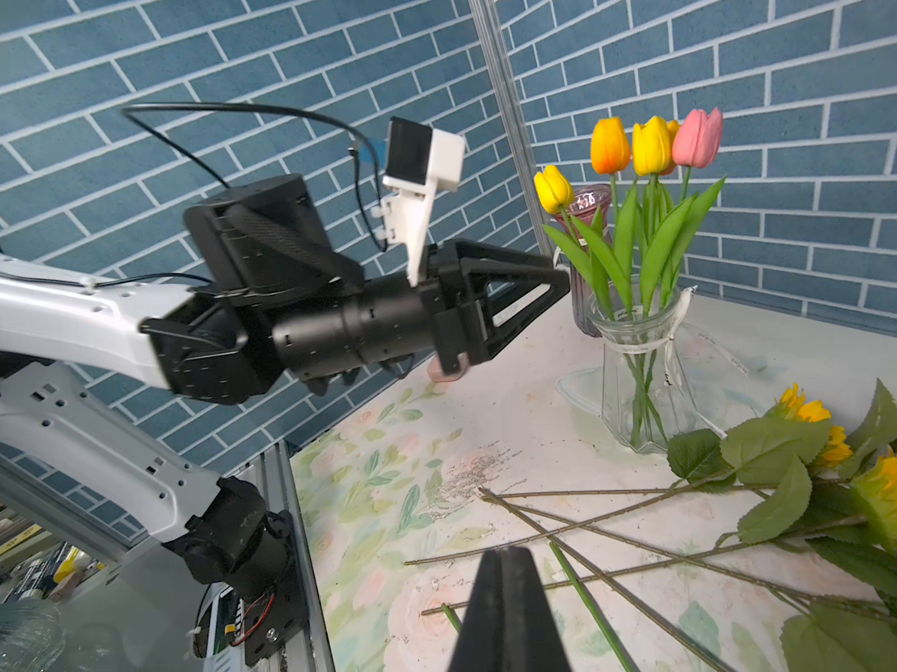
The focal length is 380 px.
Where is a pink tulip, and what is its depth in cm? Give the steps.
Location: (696, 145)
Opposite edges: (677, 133), (720, 140)
Apparent size = √((720 − 677)² + (140 − 133)²) = 44 px
Real size ≈ 3.4 cm
Distance from the camera = focal length × real size / apparent size = 380 × 3.4 / 44 = 29.4 cm
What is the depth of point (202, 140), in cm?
56.7
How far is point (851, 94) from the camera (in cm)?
40.4
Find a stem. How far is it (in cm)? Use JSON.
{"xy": [568, 570], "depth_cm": 38.5}
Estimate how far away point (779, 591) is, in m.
0.319
